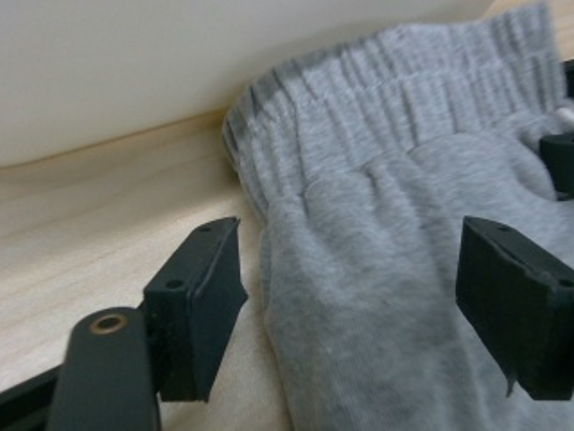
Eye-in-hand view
Straight-line distance, the white tub at (119,61) to the elastic waistband at (406,81): 8.8 cm.
Looking at the white tub at (119,61) and the elastic waistband at (406,81), the camera sits closer to the white tub.
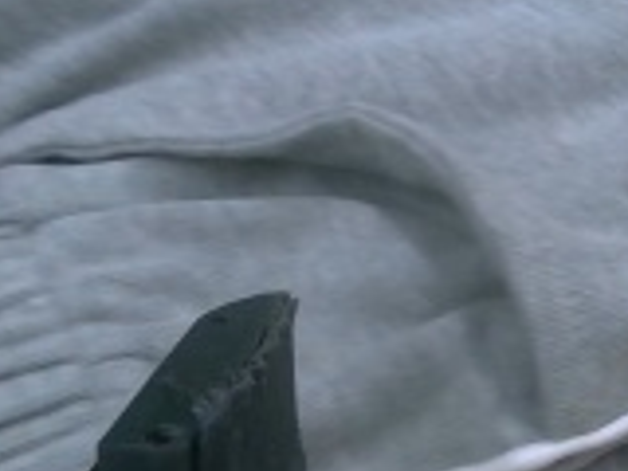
Straight-line distance, the point at (402,17) to the sweatpants at (496,276): 6.5 cm.
Looking at the point at (198,410) and the point at (414,359), the camera sits closer to the point at (198,410).
